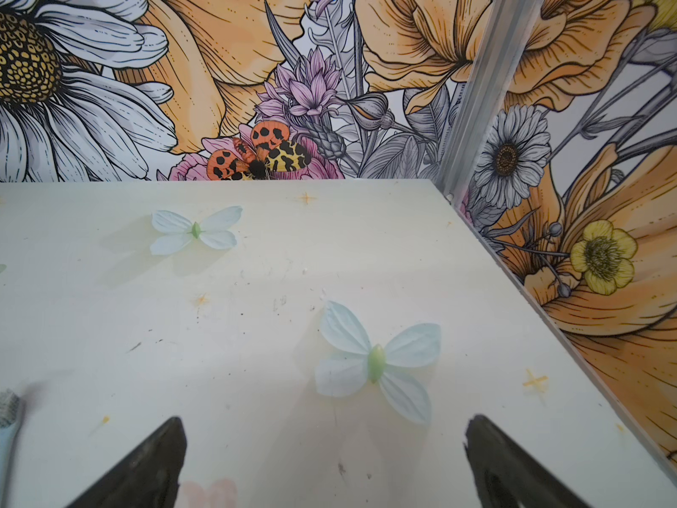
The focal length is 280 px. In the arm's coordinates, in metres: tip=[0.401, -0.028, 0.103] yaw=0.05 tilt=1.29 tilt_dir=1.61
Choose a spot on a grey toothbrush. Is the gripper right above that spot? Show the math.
Grey toothbrush: pixel (7, 408)
Spot straight below the gripper: (318, 499)
Gap right in the image: about -0.200 m
Gap up in the image: about 0.039 m
Image right, in the arm's axes = (cos(yaw), sin(yaw)) = (cos(0.05), sin(0.05)) = (0.999, 0.050)
Image up, in the arm's axes = (-sin(yaw), cos(yaw)) = (-0.050, 0.999)
Move = gap right * image right + gap up * image up = -0.200 * (0.999, 0.050) + 0.039 * (-0.050, 0.999) = (-0.202, 0.029) m
Goal = tip + move = (0.401, -0.028) + (-0.202, 0.029) = (0.199, 0.001) m
Distance to move = sqrt((-0.202)^2 + 0.029^2) = 0.204 m
Lined up (within 0.02 m)? 0.204 >= 0.02, so no
